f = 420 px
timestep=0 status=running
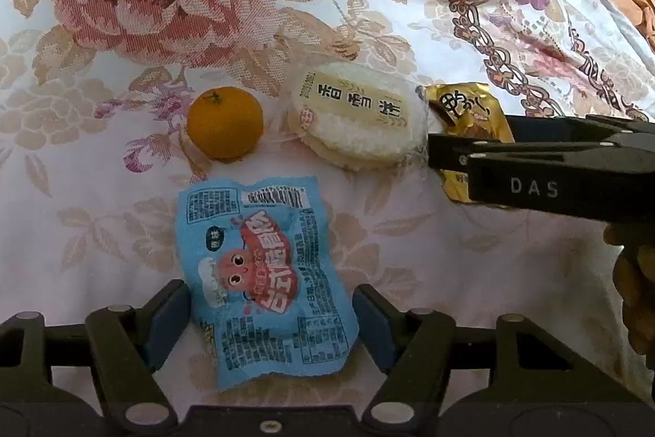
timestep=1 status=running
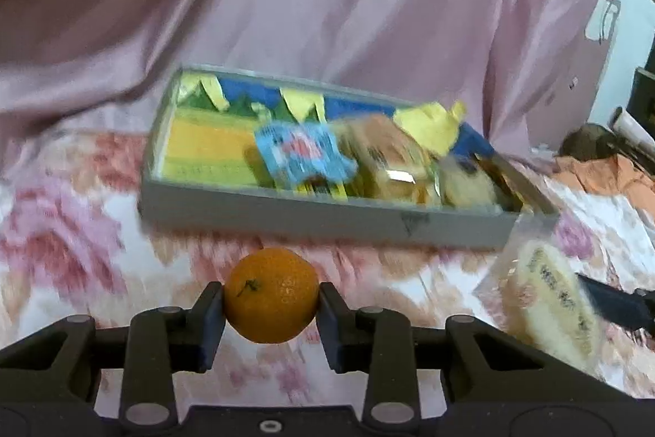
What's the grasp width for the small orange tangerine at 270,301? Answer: 3.3 centimeters
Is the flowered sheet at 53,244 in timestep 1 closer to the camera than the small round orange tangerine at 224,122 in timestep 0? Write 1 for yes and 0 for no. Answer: 0
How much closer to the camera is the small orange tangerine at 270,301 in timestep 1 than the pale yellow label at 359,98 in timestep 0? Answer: 7.5 centimeters
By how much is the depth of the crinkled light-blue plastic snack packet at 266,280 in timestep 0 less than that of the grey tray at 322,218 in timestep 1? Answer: 11.4 centimeters
